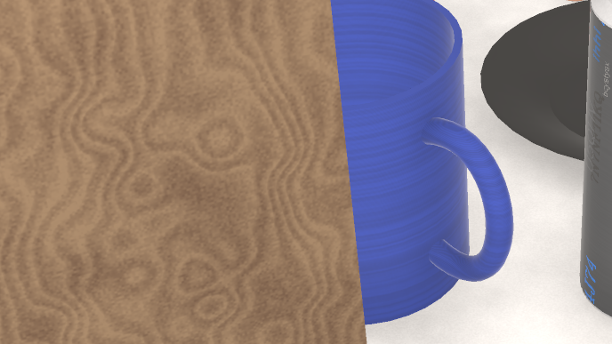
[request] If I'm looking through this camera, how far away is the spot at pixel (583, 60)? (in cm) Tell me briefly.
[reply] It's about 61.2 centimeters away.
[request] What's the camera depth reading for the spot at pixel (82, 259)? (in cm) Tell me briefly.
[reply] 24.9 centimeters or so.
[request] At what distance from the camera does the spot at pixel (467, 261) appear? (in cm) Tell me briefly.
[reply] Depth: 46.0 centimeters.
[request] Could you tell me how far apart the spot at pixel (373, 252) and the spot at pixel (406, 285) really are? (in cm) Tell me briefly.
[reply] That's roughly 2.4 centimeters.
